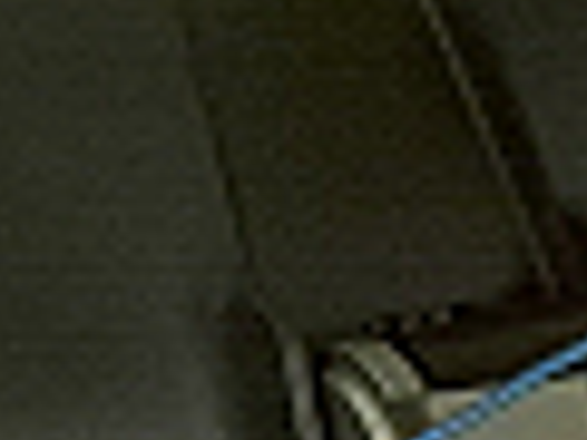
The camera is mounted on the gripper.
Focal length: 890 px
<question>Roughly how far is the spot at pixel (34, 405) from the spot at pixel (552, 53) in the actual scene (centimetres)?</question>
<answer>36.3 centimetres.</answer>
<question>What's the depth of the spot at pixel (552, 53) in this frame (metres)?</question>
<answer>0.547 metres.</answer>
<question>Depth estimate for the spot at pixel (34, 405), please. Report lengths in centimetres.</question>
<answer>38.9 centimetres.</answer>
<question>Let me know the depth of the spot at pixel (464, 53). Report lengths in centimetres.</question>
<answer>55.9 centimetres.</answer>
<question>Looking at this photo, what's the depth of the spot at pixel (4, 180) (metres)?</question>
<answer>0.421 metres.</answer>
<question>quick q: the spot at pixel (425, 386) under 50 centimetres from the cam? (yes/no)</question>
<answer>Yes.</answer>
